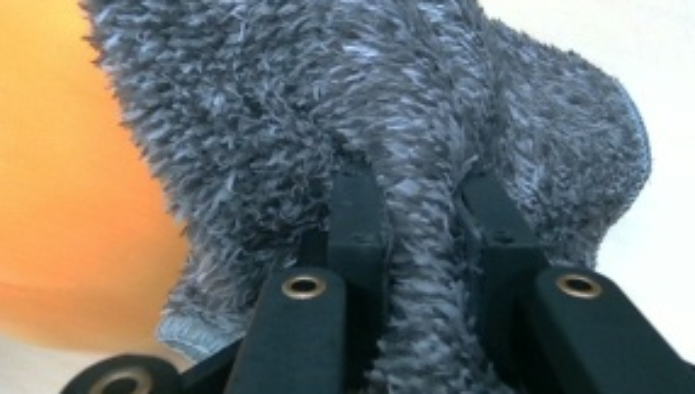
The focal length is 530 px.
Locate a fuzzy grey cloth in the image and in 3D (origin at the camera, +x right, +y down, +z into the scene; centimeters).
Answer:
(336,59), at (-0.2, -2.6, 9.7)

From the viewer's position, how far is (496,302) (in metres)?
0.077

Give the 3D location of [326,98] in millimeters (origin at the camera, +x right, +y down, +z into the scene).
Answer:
(-4, -18, 96)

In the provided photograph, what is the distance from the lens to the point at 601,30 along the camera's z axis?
0.267 m

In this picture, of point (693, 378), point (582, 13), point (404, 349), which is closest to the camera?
point (693, 378)

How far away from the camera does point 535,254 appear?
75mm

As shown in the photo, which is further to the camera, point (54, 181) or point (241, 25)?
point (54, 181)

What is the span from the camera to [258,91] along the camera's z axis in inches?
3.76

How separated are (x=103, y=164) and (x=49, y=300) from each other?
41 millimetres

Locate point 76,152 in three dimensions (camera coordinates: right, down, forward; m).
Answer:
(-0.067, -0.011, 0.132)

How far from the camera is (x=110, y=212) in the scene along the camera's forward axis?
0.415 feet

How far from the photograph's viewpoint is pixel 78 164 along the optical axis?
0.131m

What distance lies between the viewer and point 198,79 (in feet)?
0.309

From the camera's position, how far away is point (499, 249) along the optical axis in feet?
0.247

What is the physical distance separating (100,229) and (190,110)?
0.050 m

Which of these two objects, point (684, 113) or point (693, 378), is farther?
point (684, 113)

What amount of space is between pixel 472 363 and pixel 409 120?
4.1cm
